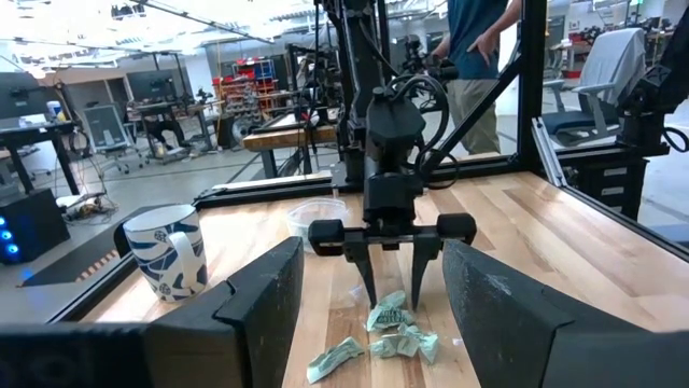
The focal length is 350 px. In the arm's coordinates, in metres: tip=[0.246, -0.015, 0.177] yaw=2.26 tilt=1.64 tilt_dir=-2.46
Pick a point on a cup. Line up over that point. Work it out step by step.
Cup: at (167, 253)
Spot straight below the gripper: below the picture
Offset right in the picture ≈ -0.239 m
Offset up in the picture ≈ 0.272 m
Picture right, in the arm's axes = (cos(yaw), sin(yaw)) = (cos(2.26), sin(2.26)) = (-0.636, 0.772)
Picture up, in the arm's axes = (-sin(yaw), cos(yaw)) = (-0.772, -0.636)
Move = offset right · picture right + offset up · picture up = -0.239 · (-0.636, 0.772) + 0.272 · (-0.772, -0.636) = (-0.058, -0.358) m
Target = tip + move = (0.246, -0.015) + (-0.058, -0.358) = (0.188, -0.373) m
Distance to move = √((-0.058)² + (-0.358)²) = 0.363 m
Lined up already (within 0.02 m)? 0.363 ≥ 0.02, so no
